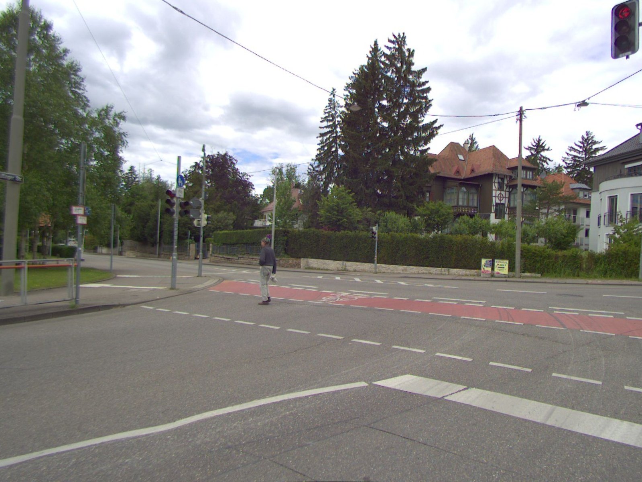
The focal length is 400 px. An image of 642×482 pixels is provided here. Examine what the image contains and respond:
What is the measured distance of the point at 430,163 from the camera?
5406 cm

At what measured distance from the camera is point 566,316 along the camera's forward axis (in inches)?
313

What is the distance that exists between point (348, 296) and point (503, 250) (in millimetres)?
17961

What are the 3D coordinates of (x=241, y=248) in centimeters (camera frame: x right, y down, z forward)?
(-778, 71, 3916)

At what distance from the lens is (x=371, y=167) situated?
142 ft

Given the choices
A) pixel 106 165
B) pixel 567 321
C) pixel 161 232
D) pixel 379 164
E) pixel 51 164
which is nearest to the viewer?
pixel 567 321

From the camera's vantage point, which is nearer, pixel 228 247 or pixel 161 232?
pixel 228 247

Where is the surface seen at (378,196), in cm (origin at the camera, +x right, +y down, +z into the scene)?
(613, -451, 4161)

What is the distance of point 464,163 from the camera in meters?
56.5

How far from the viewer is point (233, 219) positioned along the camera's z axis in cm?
6126

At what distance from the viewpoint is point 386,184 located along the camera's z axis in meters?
41.4

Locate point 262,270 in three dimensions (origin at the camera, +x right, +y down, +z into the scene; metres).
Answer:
(-1.49, 0.74, 10.17)

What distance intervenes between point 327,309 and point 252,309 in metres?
1.70

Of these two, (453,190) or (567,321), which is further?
(453,190)

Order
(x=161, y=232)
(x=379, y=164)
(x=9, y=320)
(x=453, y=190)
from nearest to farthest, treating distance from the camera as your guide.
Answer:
(x=9, y=320), (x=379, y=164), (x=453, y=190), (x=161, y=232)

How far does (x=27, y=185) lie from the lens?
17110mm

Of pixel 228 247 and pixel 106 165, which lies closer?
pixel 106 165

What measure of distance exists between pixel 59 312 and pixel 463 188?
49.6 metres

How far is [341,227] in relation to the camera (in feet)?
122

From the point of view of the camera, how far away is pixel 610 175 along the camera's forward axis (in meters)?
31.8

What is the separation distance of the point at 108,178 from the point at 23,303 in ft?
41.3

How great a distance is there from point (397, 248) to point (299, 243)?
30.0 feet

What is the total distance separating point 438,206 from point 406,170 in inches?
272
